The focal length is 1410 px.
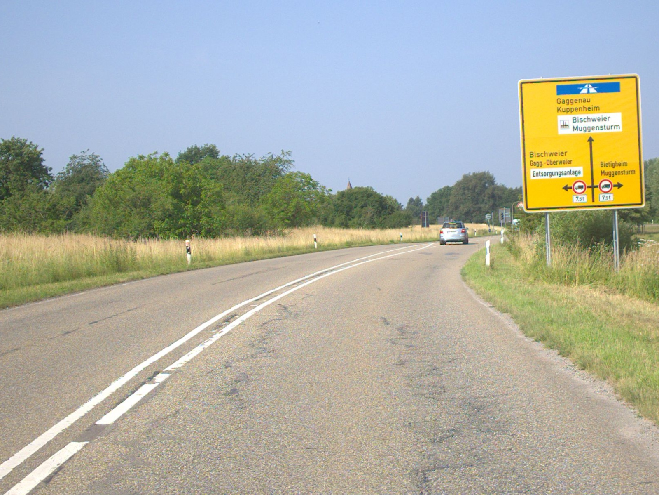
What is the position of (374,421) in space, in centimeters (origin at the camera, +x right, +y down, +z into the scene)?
(34, 129, 1057)

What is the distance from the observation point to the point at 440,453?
924cm

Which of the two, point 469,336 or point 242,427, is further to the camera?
point 469,336

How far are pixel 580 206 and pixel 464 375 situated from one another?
23332 mm

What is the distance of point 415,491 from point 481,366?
265 inches

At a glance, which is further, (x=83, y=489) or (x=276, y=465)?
(x=276, y=465)

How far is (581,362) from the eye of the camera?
14.2 metres

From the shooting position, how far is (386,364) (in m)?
14.7

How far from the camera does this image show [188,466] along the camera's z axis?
8.69 meters

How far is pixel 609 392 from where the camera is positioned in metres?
12.1

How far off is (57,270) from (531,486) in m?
28.6

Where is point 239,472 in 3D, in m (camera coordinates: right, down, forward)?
(-0.54, 1.34, 8.53)

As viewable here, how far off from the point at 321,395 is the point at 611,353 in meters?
3.34

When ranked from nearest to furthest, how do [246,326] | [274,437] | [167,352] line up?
1. [274,437]
2. [167,352]
3. [246,326]

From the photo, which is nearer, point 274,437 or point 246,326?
point 274,437

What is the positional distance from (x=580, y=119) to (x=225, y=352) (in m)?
22.0

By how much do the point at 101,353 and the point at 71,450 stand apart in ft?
22.4

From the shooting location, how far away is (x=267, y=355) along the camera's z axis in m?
15.7

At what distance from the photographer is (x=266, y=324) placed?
20.3m

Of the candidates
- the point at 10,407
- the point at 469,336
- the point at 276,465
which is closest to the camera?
the point at 276,465

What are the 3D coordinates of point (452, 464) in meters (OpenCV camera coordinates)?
(0.77, 1.35, 8.84)

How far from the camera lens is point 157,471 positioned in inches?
342

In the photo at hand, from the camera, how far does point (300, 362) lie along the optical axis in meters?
15.0
